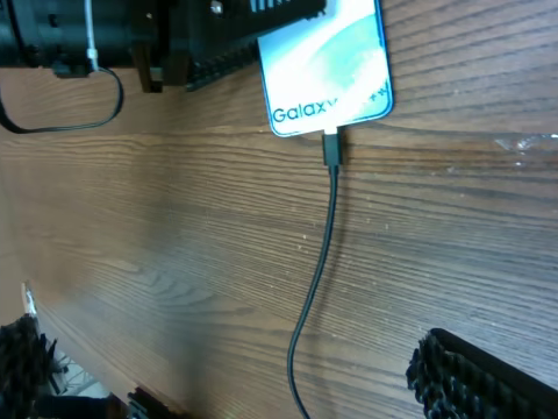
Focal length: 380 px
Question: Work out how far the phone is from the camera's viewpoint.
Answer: 234 millimetres

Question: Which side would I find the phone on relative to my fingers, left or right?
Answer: Right

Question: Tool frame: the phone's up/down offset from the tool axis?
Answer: Up by 61 millimetres

